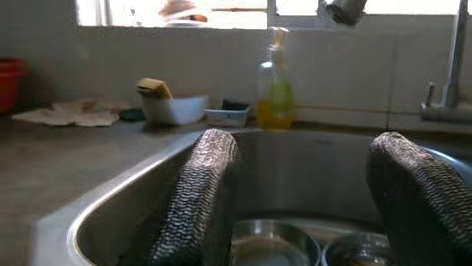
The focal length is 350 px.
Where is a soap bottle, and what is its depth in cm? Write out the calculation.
Location: (276, 109)
Opposite edges: (275, 28), (275, 128)
Size in the image = 128 - 28 = 100 px
Physical size ≈ 18.7 cm
Distance = focal length · physical size / size in the image = 350 · 18.7 / 100 = 65.5 cm
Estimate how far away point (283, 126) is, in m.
0.667
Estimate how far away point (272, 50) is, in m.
0.646
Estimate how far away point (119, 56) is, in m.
0.805
